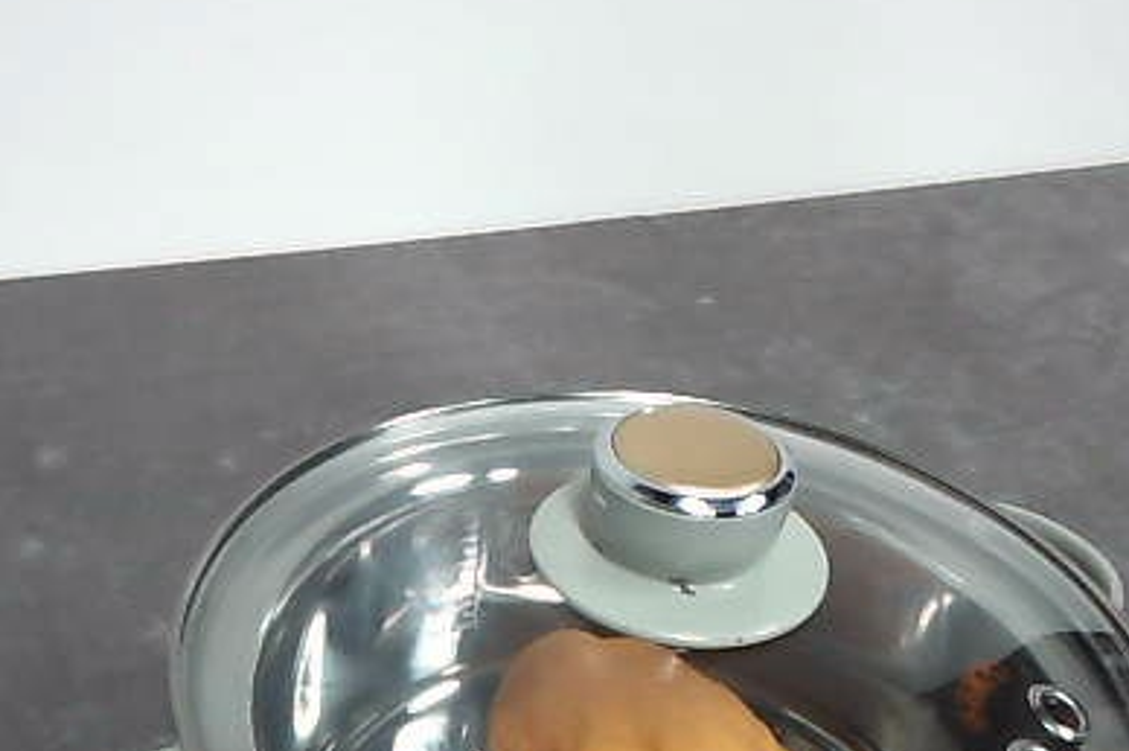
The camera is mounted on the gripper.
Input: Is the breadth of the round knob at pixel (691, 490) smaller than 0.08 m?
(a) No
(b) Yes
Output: (b) Yes
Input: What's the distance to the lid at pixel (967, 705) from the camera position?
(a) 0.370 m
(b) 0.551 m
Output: (a) 0.370 m
